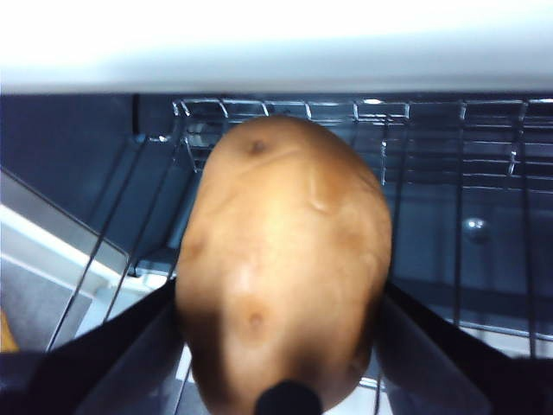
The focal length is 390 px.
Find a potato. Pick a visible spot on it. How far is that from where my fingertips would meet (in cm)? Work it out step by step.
Where the fingertips would meet: at (283, 281), depth ~ 13.4 cm
Potato: at (282, 260), depth ~ 8.3 cm
Ahead = object depth - fingertip depth = 8.3 - 13.4 = -5.1 cm
Right of the fingertips ~ 0.0 cm
Down from the fingertips ~ -1.4 cm
Distance = sqrt(ahead**2 + right**2 + down**2) = sqrt((-5.1)**2 + 0.0**2 + (-1.4)**2) = 5.3 cm
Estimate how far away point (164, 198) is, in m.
0.228
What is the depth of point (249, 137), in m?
0.097
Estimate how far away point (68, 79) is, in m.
0.066
